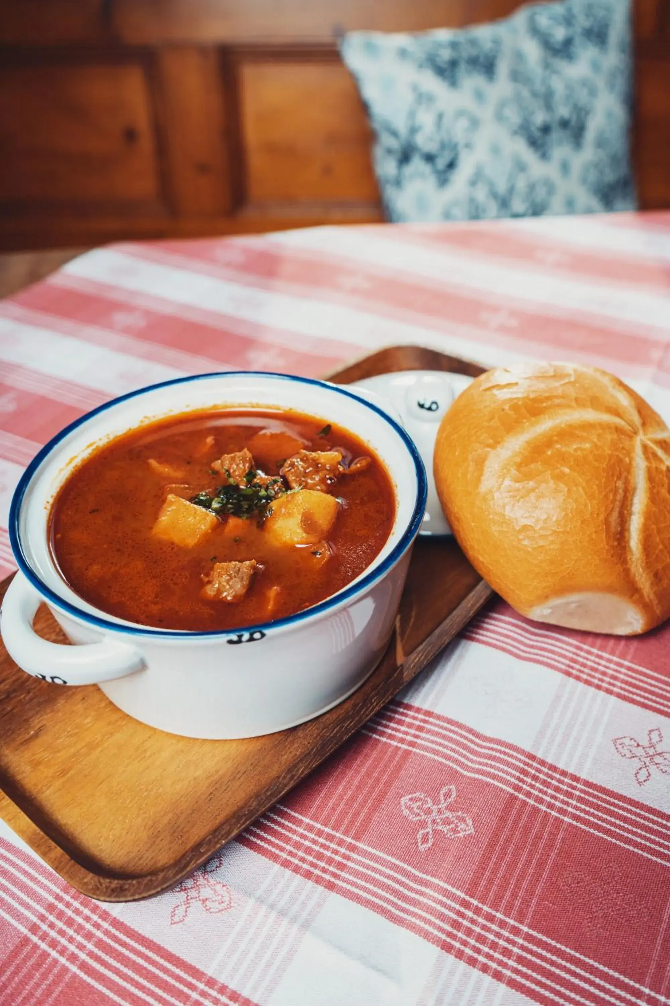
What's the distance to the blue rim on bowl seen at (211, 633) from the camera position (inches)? 15.2
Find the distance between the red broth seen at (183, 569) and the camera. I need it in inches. 17.4
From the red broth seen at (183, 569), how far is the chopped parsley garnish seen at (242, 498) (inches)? 1.5
